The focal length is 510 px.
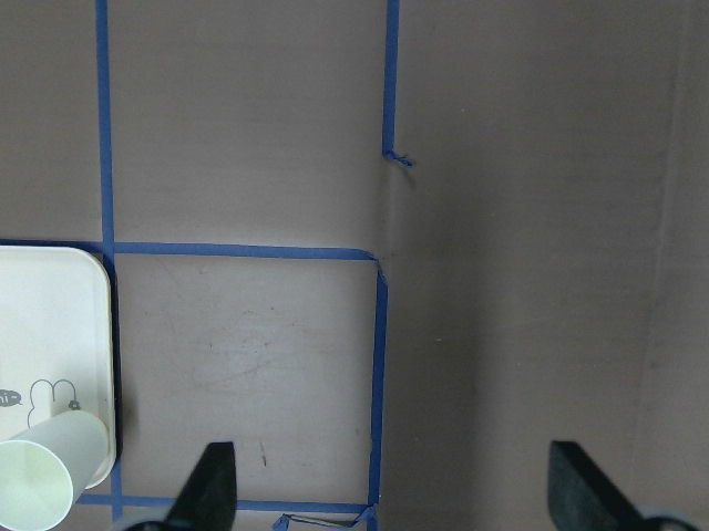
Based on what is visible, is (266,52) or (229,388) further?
(229,388)

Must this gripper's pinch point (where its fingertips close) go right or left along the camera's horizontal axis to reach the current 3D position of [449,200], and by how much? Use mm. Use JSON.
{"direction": "right", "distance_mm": 66}

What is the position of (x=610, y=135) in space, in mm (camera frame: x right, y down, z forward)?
(214, -112, 432)

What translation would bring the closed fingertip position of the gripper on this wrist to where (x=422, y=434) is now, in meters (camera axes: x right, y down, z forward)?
(0.047, 0.095, 0.310)

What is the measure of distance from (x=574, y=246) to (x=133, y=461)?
44.4cm

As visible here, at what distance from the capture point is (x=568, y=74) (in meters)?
0.425

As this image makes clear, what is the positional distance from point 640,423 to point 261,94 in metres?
0.445

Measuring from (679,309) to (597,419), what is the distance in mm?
122

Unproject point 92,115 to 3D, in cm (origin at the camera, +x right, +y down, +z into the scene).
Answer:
(-22.4, -12.9, 43.4)

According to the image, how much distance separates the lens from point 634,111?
1.409ft

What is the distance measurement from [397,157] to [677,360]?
12.16 inches

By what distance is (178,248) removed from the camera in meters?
0.449

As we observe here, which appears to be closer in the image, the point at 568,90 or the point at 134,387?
the point at 568,90

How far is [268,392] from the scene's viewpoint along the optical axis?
0.466m

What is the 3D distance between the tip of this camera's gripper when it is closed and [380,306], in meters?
0.295

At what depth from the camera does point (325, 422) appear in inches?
18.47

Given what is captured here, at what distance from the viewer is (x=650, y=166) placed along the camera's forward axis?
0.436 meters

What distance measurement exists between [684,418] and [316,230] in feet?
1.228

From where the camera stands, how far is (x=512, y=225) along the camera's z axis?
0.443 m

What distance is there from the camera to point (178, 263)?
45.1cm

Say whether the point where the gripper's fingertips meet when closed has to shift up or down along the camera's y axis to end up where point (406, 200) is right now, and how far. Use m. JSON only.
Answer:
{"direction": "up", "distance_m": 0.115}

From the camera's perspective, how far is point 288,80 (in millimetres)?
428

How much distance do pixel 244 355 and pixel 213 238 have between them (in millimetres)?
108

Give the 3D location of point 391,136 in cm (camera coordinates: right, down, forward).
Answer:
(2.9, -11.1, 43.4)
